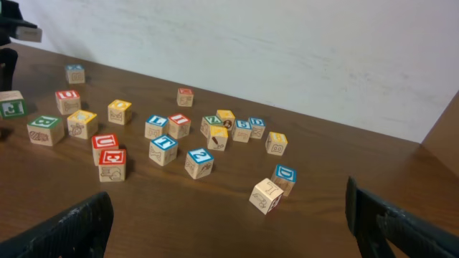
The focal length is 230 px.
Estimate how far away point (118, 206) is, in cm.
27.4
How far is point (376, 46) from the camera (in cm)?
54.6
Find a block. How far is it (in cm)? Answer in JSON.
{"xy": [267, 193], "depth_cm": 30.7}
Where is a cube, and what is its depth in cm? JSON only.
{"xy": [199, 158], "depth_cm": 33.3}
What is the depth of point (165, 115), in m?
0.47
